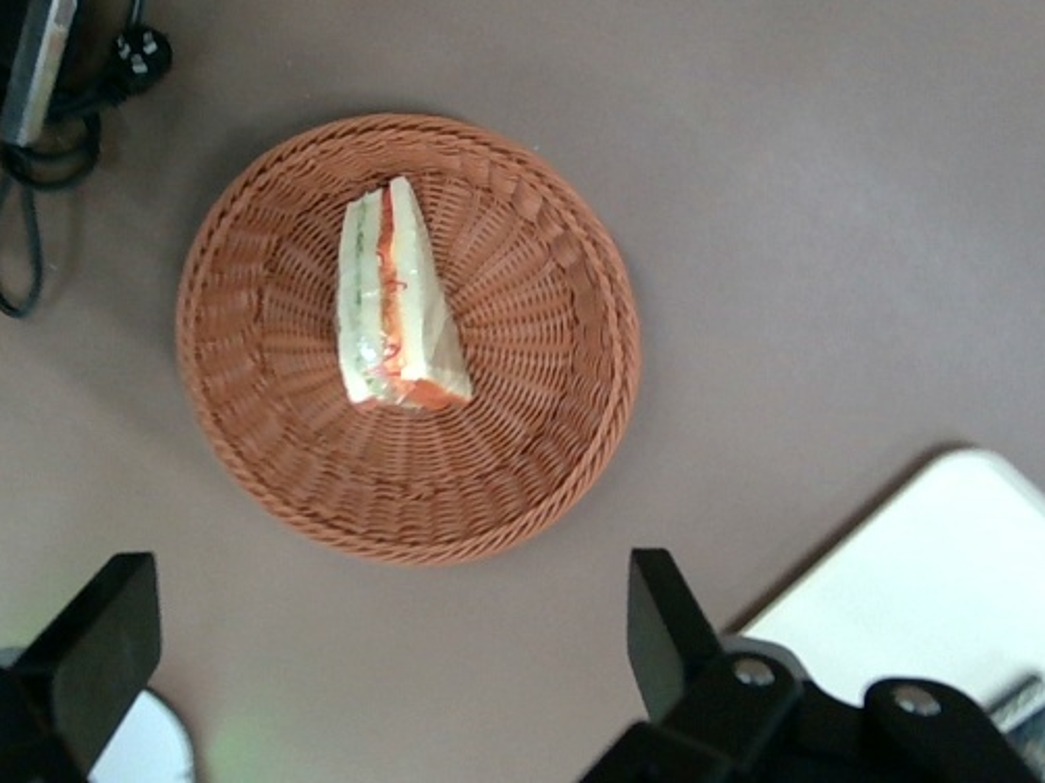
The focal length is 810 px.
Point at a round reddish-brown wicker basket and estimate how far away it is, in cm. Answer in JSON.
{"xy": [406, 487], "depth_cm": 57.7}
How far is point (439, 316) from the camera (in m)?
0.49
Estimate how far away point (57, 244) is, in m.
0.57
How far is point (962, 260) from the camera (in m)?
0.52
